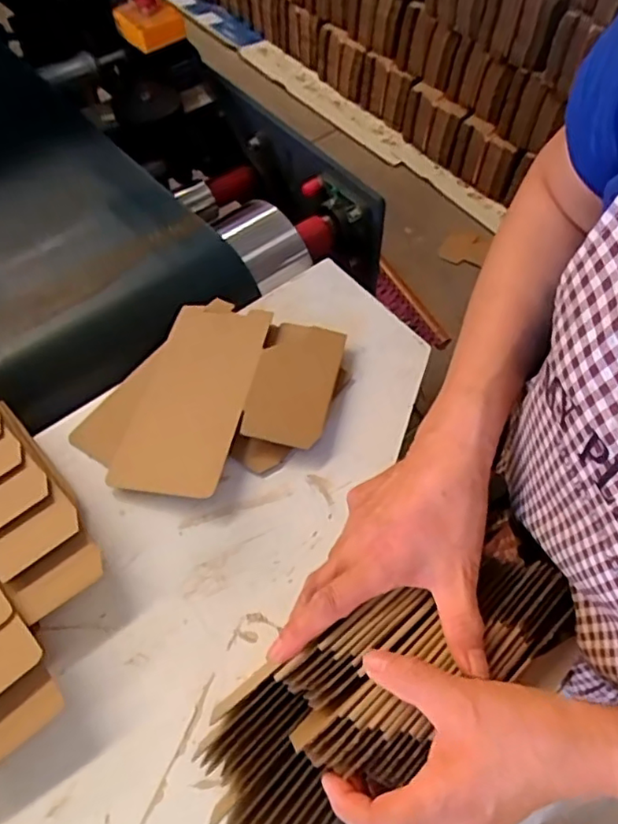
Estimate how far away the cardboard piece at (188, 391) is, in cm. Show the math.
Endpoints: (212, 306), (149, 493)
Actual size ≈ 21.1 cm
Size in pixels = √((212 - 149)² + (493 - 306)²) = 197 px
Focal length ≈ 580 px
Distance from the camera = focal length × actual size / size in pixels = 580 × 21.1 / 197 = 62.1 cm
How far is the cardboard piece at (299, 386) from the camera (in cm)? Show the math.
Endpoints: (312, 326), (276, 445)
Actual size ≈ 13.7 cm
Size in pixels = √((312 - 276)² + (445 - 326)²) = 124 px
Distance from the camera = focal length × actual size / size in pixels = 580 × 13.7 / 124 = 64.1 cm
